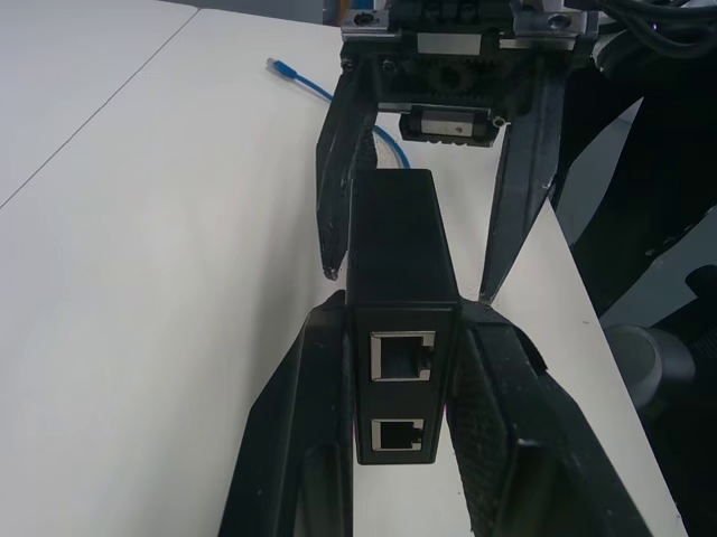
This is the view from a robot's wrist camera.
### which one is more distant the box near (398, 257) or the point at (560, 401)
The box near (398, 257).

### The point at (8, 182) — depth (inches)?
11.7 in.

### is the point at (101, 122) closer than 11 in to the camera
No.

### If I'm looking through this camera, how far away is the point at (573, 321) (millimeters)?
283 mm.

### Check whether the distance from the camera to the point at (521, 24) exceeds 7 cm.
Yes.

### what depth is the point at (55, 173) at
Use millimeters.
311 mm.

